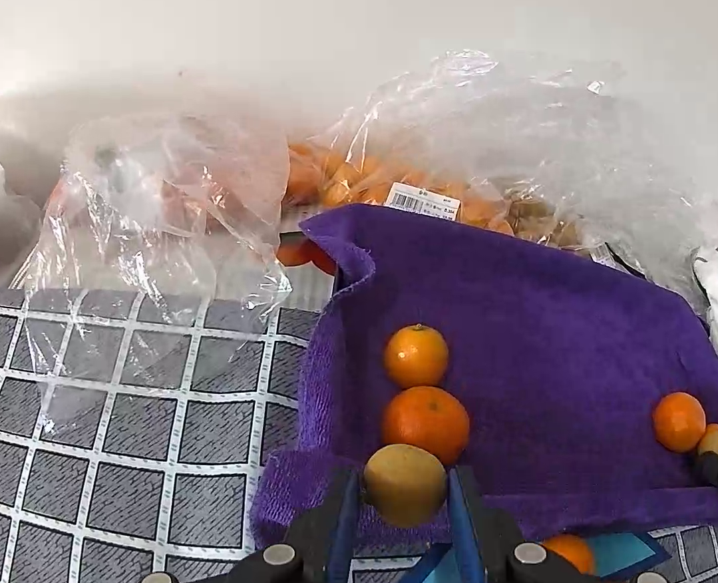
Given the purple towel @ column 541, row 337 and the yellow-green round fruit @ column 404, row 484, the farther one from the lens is the purple towel.
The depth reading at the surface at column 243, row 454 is 171mm.
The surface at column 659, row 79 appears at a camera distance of 323mm.
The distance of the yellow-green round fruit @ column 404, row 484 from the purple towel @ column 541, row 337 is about 198mm.
